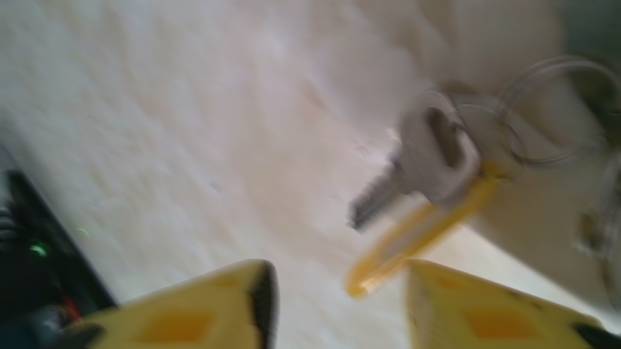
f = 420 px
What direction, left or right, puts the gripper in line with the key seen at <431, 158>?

Right

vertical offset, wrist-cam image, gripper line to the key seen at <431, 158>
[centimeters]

Up by 2.3 centimeters

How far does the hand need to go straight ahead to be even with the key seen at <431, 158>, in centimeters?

Around 1.6 centimeters

